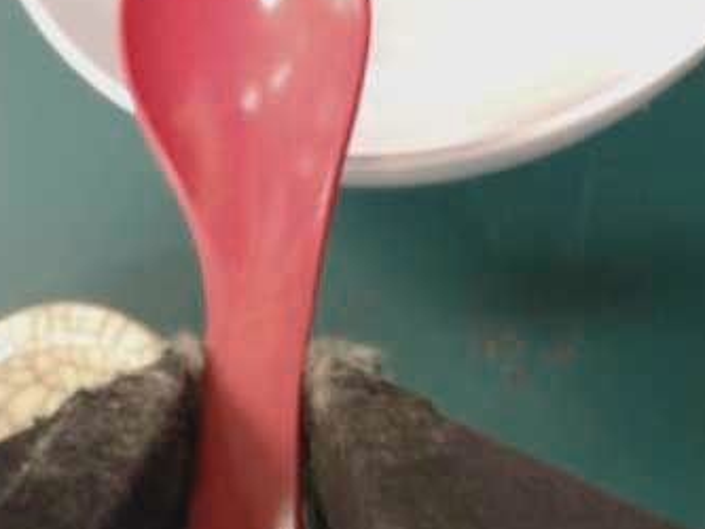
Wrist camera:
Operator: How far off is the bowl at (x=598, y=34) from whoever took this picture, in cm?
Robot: 27.0 centimetres.
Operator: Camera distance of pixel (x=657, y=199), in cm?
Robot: 28.3 centimetres.
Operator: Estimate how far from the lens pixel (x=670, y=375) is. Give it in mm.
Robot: 270 millimetres.
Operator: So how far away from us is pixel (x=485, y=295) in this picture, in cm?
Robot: 28.1 centimetres.
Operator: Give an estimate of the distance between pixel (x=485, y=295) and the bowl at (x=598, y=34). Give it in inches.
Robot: 2.2 inches.
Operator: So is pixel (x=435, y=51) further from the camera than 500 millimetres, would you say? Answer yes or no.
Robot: No.
